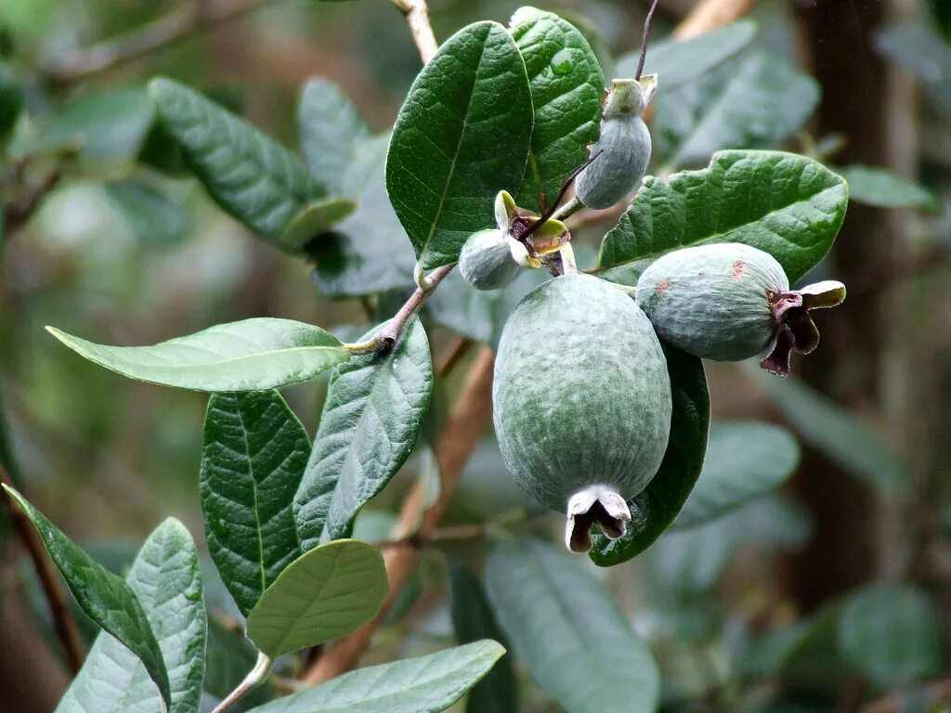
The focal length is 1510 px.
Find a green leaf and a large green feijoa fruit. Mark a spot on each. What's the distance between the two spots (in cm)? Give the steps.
Green leaf: pixel (224, 355), depth ≈ 30.4 cm
Large green feijoa fruit: pixel (582, 402), depth ≈ 28.7 cm
Difference across the image ≈ 7.2 cm
Depth difference = 30.4 - 28.7 = 1.7 cm
Straight-line distance = √(difference across the image² + depth difference²) = √(7.2² + 1.7²) = 7.4 cm
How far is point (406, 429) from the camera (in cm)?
31.3
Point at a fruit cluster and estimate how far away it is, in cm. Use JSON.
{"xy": [616, 339], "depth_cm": 29.1}
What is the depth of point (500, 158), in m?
0.322
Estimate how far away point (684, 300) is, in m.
0.304
